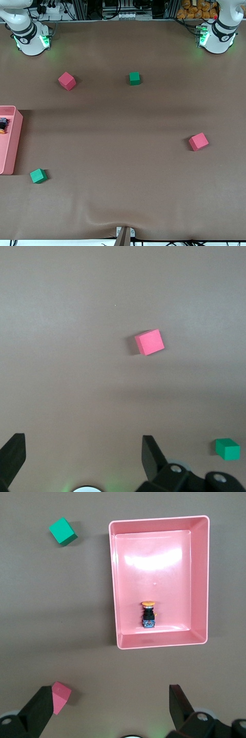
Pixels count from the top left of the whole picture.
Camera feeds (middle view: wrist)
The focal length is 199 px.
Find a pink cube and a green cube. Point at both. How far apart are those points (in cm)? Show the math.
Pink cube: at (149, 343), depth ≈ 57.1 cm
Green cube: at (228, 449), depth ≈ 64.3 cm
Gap in the image plane ≈ 43.7 cm
Depth gap = 64.3 - 57.1 = 7.2 cm
Distance = √(gap in the image plane² + depth gap²) = √(43.7² + 7.2²) = 44.3 cm
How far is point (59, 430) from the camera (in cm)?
67.8
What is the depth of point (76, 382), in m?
0.649
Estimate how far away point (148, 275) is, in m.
0.594
